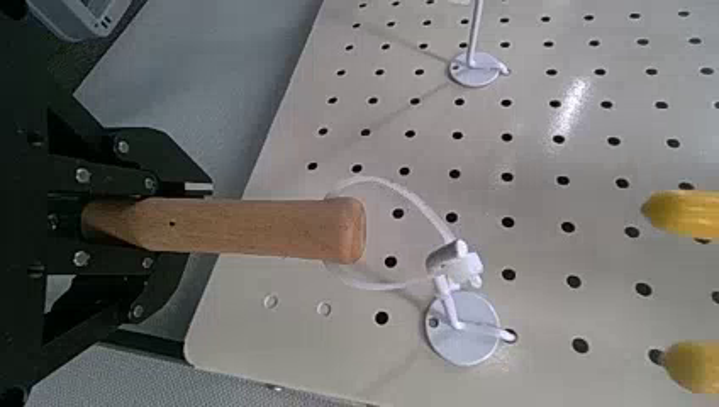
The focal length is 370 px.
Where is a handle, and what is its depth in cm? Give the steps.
Position in the image: (680, 211)
Edge pixels: (679, 190), (679, 233)
Span in the image = 233 - 190 = 43 px
Real span ≈ 1.1 cm
Distance = focal length × real span / span in the image = 370 × 1.1 / 43 = 9.5 cm
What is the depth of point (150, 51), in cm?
38.0
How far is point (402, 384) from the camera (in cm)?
16.0
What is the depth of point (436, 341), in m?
0.164
